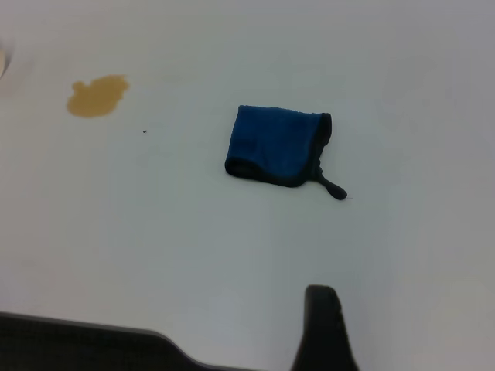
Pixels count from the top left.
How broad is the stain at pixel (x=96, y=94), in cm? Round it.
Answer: about 8 cm
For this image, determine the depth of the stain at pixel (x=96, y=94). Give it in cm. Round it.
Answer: about 62 cm
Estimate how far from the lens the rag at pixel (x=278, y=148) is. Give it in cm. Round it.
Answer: about 56 cm
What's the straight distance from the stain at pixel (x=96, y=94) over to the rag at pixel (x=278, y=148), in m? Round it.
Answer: about 0.25 m
